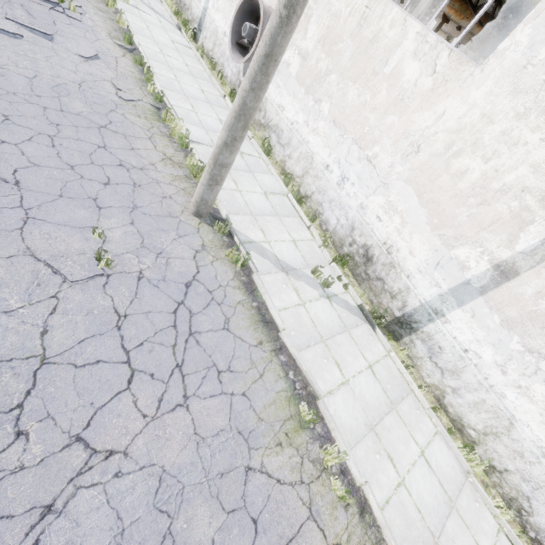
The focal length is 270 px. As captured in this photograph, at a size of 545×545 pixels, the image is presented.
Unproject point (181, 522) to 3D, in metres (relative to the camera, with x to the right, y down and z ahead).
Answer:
(-1.12, 3.09, 3.37)

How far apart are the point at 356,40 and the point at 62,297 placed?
32.0 feet

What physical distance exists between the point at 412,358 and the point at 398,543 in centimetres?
413

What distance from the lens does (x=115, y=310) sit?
14.5 feet

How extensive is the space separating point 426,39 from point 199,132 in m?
6.67

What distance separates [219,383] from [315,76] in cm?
974

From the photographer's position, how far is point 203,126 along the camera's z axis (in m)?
9.45

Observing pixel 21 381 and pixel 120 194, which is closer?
pixel 21 381

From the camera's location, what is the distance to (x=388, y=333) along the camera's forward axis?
312 inches

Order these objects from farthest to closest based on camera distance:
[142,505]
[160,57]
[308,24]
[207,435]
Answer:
[160,57]
[308,24]
[207,435]
[142,505]

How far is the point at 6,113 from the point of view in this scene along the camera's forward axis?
5.57 metres

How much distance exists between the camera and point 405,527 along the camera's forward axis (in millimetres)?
4793

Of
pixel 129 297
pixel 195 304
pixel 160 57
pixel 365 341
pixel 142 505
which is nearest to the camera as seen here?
pixel 142 505

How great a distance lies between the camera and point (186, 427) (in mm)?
3975

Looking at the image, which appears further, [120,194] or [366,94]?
[366,94]

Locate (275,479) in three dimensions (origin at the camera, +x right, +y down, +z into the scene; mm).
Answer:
(46, 3170, 4184)

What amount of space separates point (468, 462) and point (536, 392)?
2.26 metres

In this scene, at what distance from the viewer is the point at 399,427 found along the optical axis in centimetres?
607

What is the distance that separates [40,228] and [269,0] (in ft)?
38.1

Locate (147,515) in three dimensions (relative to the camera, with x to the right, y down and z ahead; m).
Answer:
(-1.49, 2.90, 3.25)

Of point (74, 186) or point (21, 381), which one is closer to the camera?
point (21, 381)

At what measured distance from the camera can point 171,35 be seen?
1300 centimetres

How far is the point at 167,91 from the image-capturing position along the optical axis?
31.5 feet
